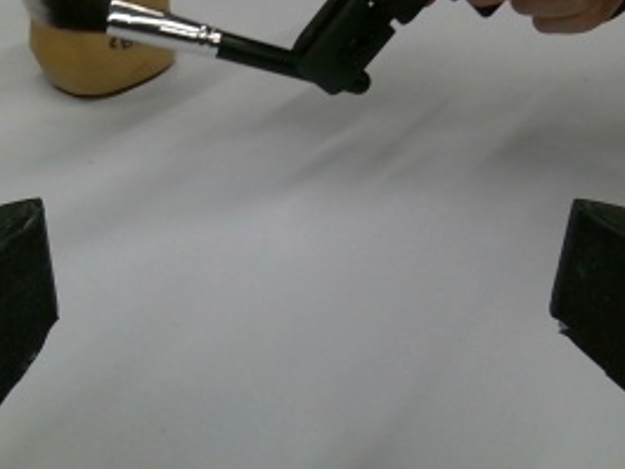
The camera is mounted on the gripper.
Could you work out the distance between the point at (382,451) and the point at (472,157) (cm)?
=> Best guess: 16.8 centimetres.
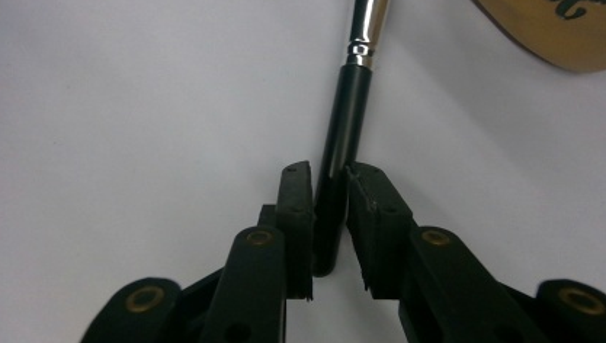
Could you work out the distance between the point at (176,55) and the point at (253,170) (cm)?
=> Best guess: 5.6 centimetres.
